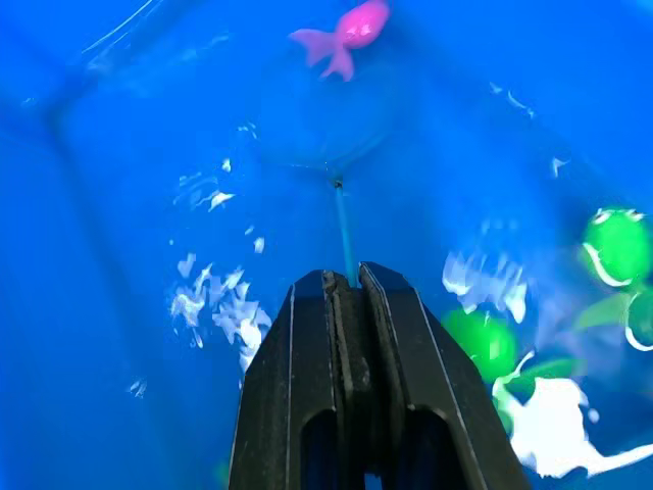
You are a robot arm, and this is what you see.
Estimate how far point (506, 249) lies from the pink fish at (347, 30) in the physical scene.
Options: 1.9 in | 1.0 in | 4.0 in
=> 4.0 in
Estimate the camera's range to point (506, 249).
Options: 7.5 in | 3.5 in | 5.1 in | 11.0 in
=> 5.1 in
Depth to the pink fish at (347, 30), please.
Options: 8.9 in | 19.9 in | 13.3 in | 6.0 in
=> 6.0 in
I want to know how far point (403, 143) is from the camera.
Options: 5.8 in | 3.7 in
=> 5.8 in
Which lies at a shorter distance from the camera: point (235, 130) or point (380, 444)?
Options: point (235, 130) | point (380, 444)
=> point (380, 444)
